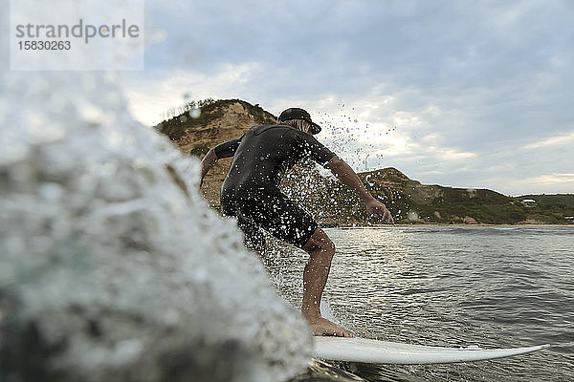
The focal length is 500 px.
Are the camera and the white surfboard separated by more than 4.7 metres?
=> No.
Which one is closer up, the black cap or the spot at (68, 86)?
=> spot at (68, 86)
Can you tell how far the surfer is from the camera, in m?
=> 2.445
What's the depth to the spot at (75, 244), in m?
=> 0.902
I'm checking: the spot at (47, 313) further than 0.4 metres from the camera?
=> Yes.
